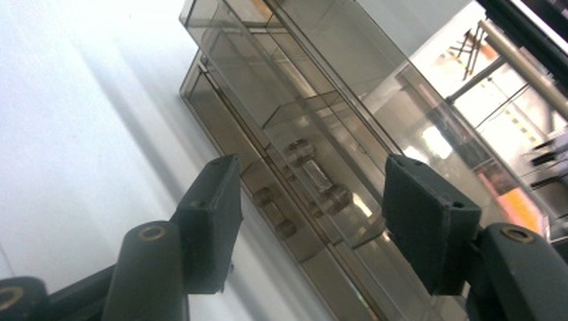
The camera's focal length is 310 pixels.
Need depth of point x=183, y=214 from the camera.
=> Approx. 7.0 cm.
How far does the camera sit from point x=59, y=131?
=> Approx. 17.2 cm.
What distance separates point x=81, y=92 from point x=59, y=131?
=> Approx. 3.3 cm.
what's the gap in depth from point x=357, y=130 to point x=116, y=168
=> Approx. 3.0 cm.
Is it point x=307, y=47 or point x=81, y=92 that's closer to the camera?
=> Point x=307, y=47.
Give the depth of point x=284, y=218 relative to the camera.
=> Approx. 19.9 cm.
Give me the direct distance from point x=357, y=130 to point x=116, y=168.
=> Approx. 13.8 cm.
